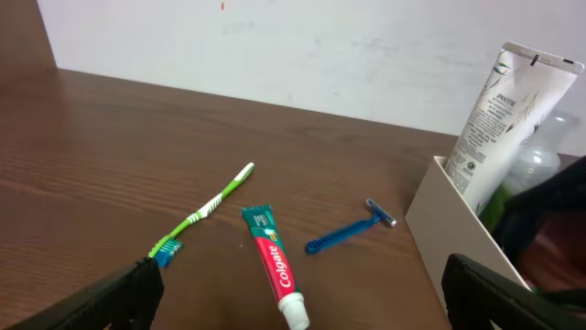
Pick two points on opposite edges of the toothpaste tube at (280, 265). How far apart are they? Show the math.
Physical size ≈ 2.0 cm
Opposite edges: (266, 271), (288, 263)
Apparent size = √((288 - 266)² + (271 - 263)²) = 23 px
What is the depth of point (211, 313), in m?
0.239
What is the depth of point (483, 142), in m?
0.265
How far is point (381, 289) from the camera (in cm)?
28.1
